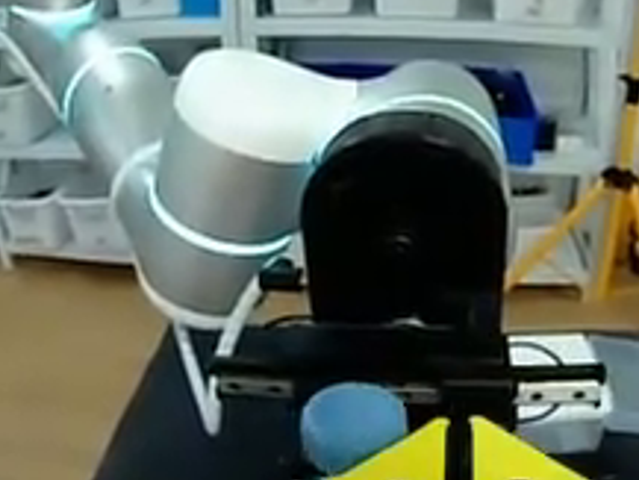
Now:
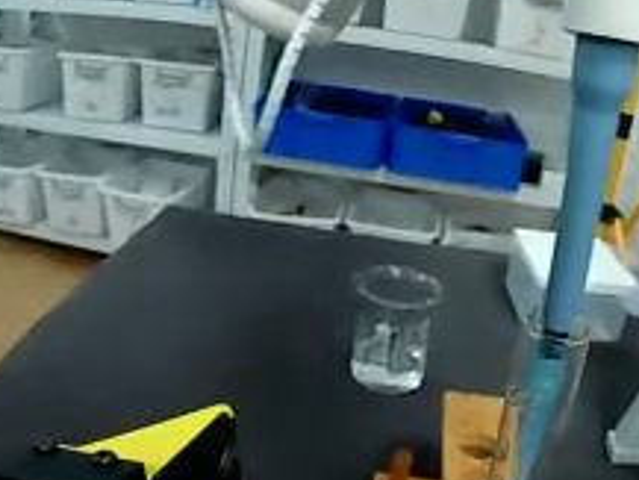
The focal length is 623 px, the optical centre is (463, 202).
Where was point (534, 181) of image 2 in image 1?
[549, 147]
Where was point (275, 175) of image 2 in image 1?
hidden
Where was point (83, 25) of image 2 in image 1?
hidden
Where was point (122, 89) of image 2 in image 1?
hidden
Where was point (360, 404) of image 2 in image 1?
out of view
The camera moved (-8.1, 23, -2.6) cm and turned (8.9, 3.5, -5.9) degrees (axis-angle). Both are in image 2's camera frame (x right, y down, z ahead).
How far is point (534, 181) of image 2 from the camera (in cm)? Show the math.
Match in image 1: (549, 147)
Lens distortion: small
Without the rotation = (549, 147) rotated by (-8.9, -3.5, 5.9) degrees = (511, 251)
Parallax in y = 251 - 181 = 70 px
Pixels from centre = 251 - 202 = 49 px
Depth = (focal length * move down - pixels from centre * move ahead) / parallax = (623 * 23 - 49 * (-2.6)) / 70 = (14329 - (-127.4)) / 70 = 14456.4 / 70 = 206.5 cm
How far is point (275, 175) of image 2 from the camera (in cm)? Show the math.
Match in image 1: hidden, so can't triangulate
Depth by eye: about 214.7 cm
